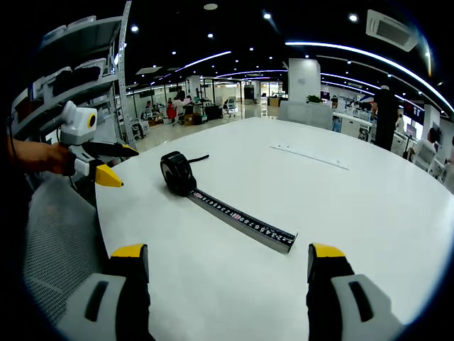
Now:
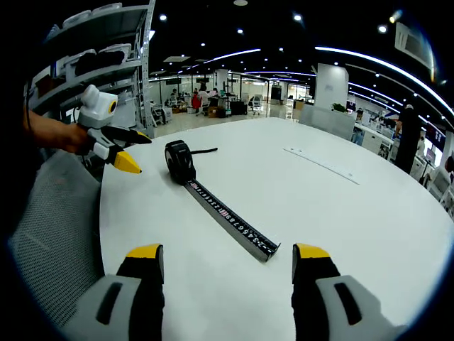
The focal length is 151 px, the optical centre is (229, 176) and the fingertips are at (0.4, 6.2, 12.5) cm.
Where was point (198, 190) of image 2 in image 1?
[203, 198]
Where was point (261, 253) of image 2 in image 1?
[282, 245]
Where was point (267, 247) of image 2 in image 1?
[286, 239]
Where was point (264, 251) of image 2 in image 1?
[284, 243]
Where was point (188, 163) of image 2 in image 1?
[188, 173]
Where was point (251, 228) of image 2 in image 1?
[266, 225]
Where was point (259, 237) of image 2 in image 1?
[277, 232]
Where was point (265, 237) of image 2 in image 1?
[282, 230]
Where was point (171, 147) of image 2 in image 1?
[168, 159]
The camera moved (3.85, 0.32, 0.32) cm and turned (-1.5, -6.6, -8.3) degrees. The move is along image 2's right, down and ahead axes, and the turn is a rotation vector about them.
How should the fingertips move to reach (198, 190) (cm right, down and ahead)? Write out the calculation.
Same point in image 1: (203, 198)
Lens distortion: small
Without the rotation = (203, 198) rotated by (1.5, 6.6, 8.3) degrees = (218, 191)
Parallax in x = 218 - 198 = 20 px
Pixels from centre = 218 - 229 = -11 px
Depth = (focal length * move right - pixels from centre * move ahead) / parallax = (151 * 3.85 - (-11) * 0.32) / 20 = (581.35 - (-3.52)) / 20 = 584.87 / 20 = 29.2 cm
Right of the camera ≈ -6.2 cm
Down from the camera ≈ 2.7 cm
Offset = (right, down, depth) - fingertips = (-6.2, 2.7, 29.2) - (0.4, 6.2, 12.5) = (-6.6, -3.5, 16.7) cm
Between the fingers? no
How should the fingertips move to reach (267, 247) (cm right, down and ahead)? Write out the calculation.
Same point in image 1: (286, 239)
Lens distortion: too large to triangulate
Estimated depth ≈ 17.8 cm
Right of the camera ≈ 4.9 cm
Down from the camera ≈ 9.4 cm
Offset = (right, down, depth) - fingertips = (4.9, 9.4, 17.8) - (0.4, 6.2, 12.5) = (4.5, 3.2, 5.3) cm
Between the fingers? no
